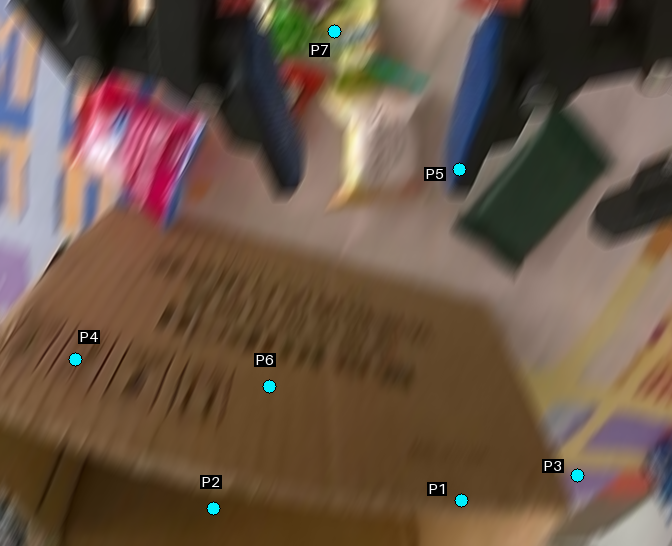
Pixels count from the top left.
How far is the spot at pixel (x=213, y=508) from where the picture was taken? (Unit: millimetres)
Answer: 222
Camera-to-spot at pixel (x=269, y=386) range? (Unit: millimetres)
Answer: 138
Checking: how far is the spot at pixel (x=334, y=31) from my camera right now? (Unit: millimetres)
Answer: 167
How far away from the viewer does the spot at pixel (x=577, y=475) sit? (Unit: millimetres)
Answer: 385
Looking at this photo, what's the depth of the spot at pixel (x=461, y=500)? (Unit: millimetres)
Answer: 119
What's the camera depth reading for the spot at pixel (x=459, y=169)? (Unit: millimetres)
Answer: 105
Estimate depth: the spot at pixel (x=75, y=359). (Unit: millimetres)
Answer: 117
